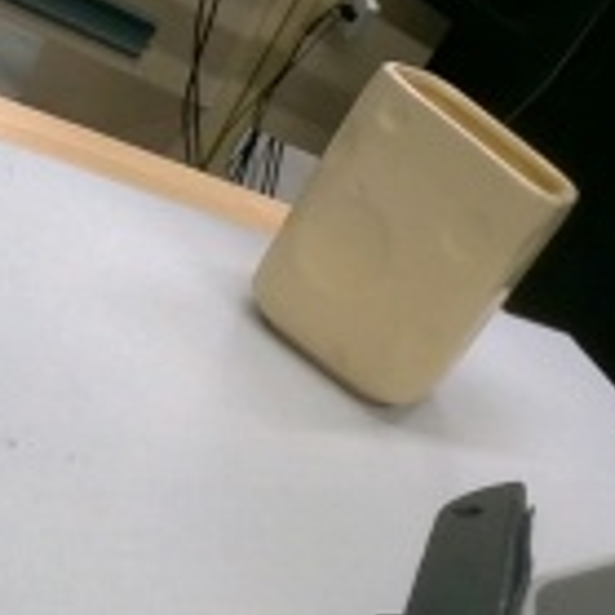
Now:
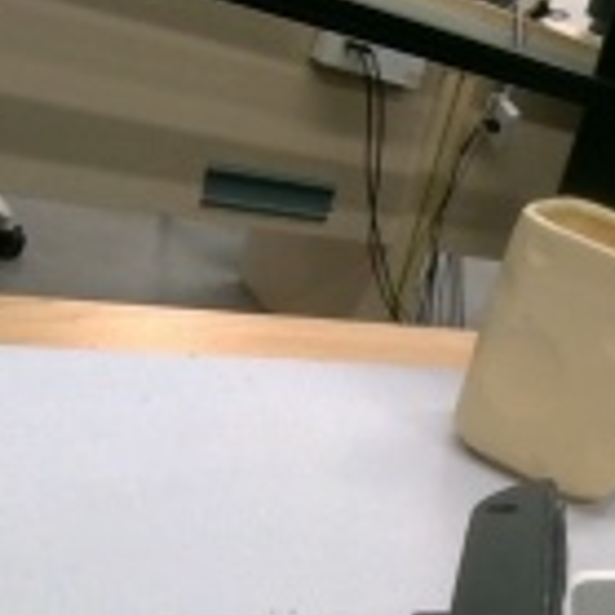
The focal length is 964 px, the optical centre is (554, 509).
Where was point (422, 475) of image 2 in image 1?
[206, 335]
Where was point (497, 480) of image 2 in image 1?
[296, 364]
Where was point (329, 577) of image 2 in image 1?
[67, 413]
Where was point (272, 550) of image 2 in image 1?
out of view
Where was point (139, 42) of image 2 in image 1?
out of view
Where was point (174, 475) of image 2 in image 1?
out of view
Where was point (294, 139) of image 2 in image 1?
out of view
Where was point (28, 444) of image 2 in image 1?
out of view
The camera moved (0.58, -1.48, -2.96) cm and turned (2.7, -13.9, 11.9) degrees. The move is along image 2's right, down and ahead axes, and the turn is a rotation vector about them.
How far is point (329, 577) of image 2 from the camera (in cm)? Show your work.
In image 1: (67, 413)
Lens distortion: small
With the camera's turn undone = (67, 413) rotated by (-2.7, 13.9, -11.9) degrees = (328, 535)
Shift in y = 535 - 577 = -42 px
Pixels from centre = 535 - 509 = 26 px
Depth = (focal length * move down - pixels from centre * move ahead) / shift = (964 * (-1.48) - 26 * (-2.96)) / (-42) = (-1426.72 - (-76.96)) / (-42) = -1349.76 / (-42) = 32.1 cm
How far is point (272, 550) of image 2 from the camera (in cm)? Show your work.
In image 1: out of view, so can't triangulate
Depth ~ 32.3 cm
